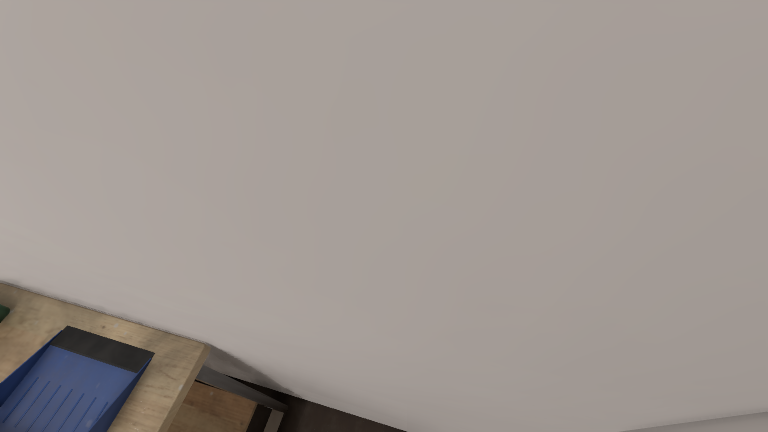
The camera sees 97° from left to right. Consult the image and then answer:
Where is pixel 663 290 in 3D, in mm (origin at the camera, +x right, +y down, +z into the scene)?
(128, 34, 156)

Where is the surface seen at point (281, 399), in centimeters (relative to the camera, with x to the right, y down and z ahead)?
(-42.0, 75.2, 139.3)

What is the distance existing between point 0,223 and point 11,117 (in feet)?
1.012

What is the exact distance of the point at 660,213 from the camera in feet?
0.395

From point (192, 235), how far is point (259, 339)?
1.125 feet

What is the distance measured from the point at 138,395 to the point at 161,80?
0.807m

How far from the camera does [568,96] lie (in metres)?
0.096

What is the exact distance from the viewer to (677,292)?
0.155m

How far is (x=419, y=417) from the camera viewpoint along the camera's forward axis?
2.696 feet

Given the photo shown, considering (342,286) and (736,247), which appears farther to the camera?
(342,286)

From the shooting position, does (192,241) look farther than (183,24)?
Yes

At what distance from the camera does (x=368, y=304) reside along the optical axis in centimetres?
27.7

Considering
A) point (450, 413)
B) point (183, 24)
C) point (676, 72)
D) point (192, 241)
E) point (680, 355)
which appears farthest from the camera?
point (450, 413)

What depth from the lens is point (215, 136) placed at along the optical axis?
153mm

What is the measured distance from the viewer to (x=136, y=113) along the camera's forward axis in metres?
0.155

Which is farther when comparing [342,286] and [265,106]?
[342,286]

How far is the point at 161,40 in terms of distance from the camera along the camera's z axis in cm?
11.8

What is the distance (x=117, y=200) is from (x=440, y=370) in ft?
1.146

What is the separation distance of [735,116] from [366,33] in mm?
100

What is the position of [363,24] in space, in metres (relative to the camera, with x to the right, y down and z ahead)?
(-0.006, -0.053, 0.095)

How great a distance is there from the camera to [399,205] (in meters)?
0.158

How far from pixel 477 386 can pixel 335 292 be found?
0.801 ft

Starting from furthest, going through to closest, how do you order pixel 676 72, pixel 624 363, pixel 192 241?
pixel 192 241 → pixel 624 363 → pixel 676 72
